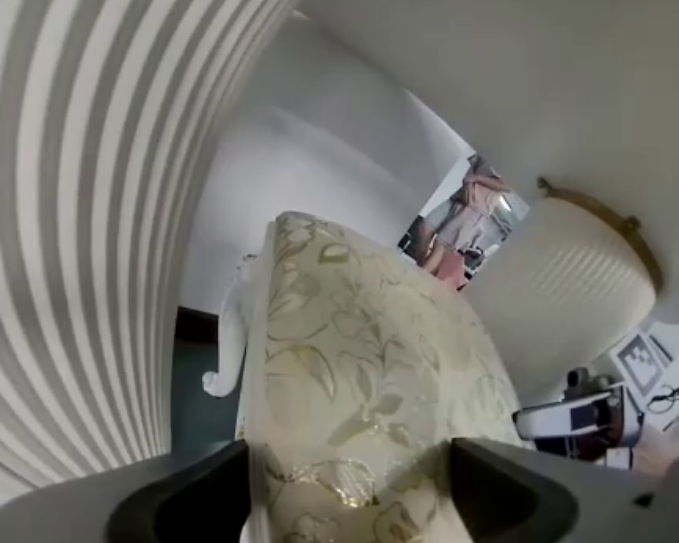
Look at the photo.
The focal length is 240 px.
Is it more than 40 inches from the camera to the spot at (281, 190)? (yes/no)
No
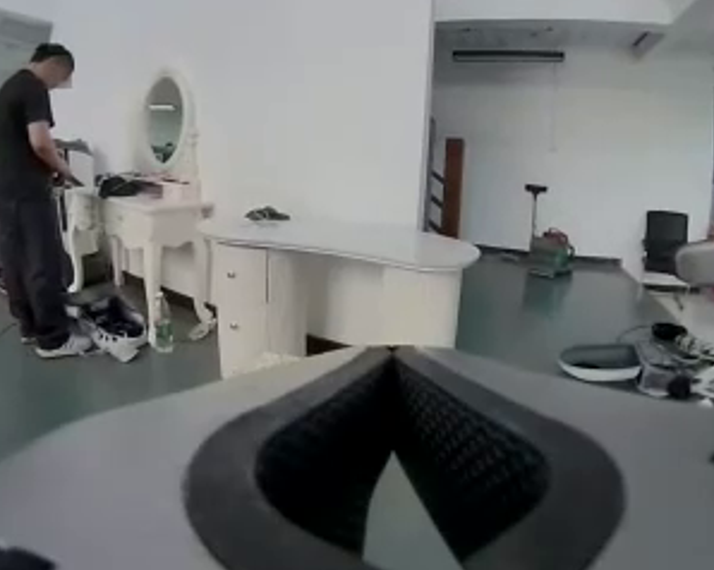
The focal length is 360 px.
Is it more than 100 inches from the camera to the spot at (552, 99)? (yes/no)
Yes
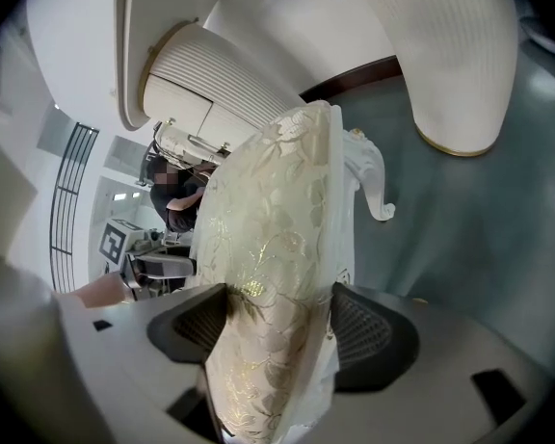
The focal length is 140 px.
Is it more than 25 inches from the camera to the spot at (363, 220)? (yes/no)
No
